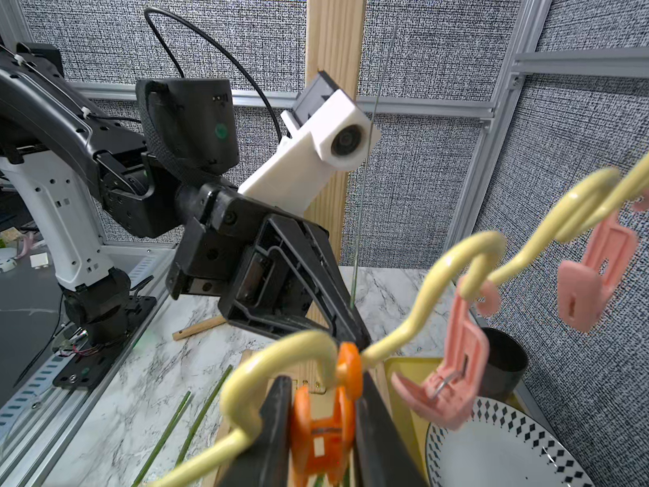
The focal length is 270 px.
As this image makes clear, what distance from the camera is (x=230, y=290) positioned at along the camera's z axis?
15.9 cm

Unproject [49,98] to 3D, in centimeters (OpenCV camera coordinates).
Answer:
(-25.5, -12.5, 24.4)

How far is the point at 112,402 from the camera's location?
44.0 cm

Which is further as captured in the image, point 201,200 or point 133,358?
point 133,358

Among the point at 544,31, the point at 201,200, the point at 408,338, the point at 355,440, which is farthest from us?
the point at 544,31

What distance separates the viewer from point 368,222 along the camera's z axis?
30.19 inches

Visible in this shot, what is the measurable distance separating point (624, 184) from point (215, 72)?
2.273 ft

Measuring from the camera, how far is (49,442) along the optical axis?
39.0 cm

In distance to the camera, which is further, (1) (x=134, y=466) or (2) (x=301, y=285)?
(1) (x=134, y=466)

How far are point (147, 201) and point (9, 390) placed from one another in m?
0.512

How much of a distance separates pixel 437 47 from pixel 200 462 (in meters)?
0.699

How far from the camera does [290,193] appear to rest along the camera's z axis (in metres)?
0.168

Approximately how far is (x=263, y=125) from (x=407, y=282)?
519mm

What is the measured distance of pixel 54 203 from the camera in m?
0.382

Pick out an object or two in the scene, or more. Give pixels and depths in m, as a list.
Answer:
- orange clip [319, 434]: 0.075 m

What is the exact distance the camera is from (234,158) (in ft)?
0.685

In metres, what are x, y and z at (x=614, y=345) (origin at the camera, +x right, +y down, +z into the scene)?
(0.403, 0.132, 0.387)

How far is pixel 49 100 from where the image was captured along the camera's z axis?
0.243 metres
